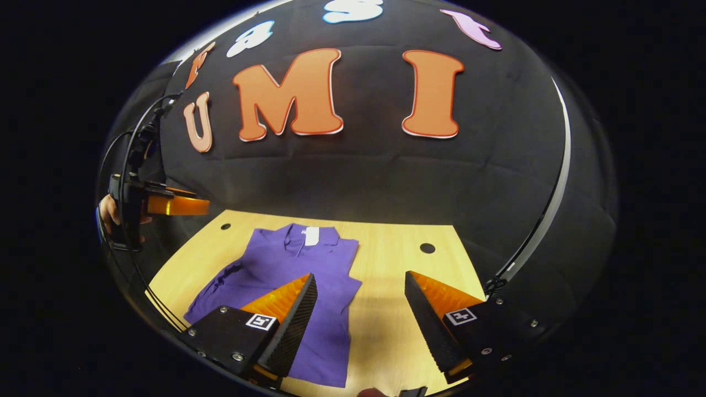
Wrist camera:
The surface at 460,126 sits 0.389 metres from the camera.
Going straight from the surface at 440,188 to the surface at 460,126 covers 0.239 metres.
The surface at 334,241 lies at a distance from the surface at 227,114 of about 0.632 metres.
The surface at 260,295 and the surface at 330,230 are 0.372 metres apart.
The surface at 330,230 is at a depth of 0.652 metres.
Between the surface at 260,295 and the surface at 240,233, the nearer to the camera turns out to be the surface at 260,295.
The surface at 227,114 appears at a camera distance of 0.408 metres.
From the lens, the surface at 440,188 is about 0.538 metres away.
